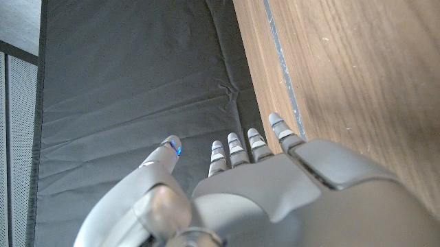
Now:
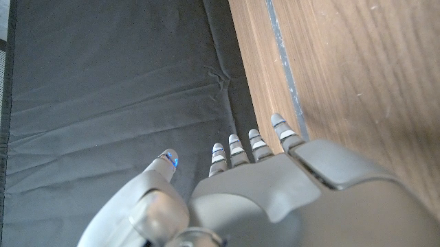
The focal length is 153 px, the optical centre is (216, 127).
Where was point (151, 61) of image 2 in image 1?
[165, 74]
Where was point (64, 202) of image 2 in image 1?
[88, 204]
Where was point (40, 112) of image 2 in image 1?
[67, 123]
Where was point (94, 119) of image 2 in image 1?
[114, 129]
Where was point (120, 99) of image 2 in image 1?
[137, 110]
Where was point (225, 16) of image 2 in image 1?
[234, 31]
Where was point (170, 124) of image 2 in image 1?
[183, 134]
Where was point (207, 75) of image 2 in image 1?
[217, 87]
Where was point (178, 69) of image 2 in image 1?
[190, 82]
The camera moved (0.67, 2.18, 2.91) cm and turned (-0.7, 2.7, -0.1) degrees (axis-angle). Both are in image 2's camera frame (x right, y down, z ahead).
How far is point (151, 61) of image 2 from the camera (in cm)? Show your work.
Same point in image 1: (165, 74)
Lens distortion: small, but non-square pixels can throw off triangulation
Depth ≈ 51.0 cm
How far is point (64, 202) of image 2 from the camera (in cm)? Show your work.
Same point in image 1: (88, 204)
Lens distortion: small, but non-square pixels can throw off triangulation
Depth ≈ 44.0 cm
